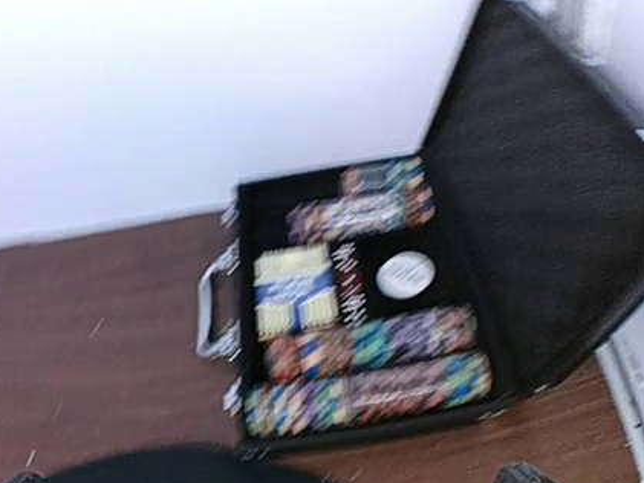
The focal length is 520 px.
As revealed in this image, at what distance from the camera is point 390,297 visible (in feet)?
1.531

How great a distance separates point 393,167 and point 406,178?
0.020m

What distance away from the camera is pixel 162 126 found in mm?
507

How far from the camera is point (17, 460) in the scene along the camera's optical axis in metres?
0.389

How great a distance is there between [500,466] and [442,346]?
0.107 meters

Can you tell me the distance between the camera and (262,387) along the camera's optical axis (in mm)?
390

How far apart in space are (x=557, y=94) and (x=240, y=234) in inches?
12.38

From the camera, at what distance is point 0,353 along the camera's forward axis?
47.4 centimetres

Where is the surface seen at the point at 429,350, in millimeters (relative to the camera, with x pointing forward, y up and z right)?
(394, -85, 84)

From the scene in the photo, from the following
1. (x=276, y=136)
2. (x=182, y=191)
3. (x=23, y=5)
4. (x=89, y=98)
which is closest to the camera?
(x=23, y=5)

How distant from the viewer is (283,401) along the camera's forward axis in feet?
1.221

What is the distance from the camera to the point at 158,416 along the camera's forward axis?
1.368 feet

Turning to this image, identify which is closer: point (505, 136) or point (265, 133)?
point (505, 136)

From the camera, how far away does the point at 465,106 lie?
1.565ft

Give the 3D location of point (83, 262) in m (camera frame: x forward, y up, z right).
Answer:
(0.553, -0.025, -0.273)

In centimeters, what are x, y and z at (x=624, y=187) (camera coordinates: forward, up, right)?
(27.9, 3.1, 18.4)

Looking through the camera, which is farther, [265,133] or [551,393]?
[265,133]

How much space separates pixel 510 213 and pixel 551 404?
160 mm

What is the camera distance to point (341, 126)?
0.533m

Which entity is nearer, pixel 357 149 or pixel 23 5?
pixel 23 5

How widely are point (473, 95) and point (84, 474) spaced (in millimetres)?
486

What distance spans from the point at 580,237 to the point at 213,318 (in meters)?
0.327

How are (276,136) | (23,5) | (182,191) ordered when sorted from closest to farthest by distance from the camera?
(23,5) → (276,136) → (182,191)
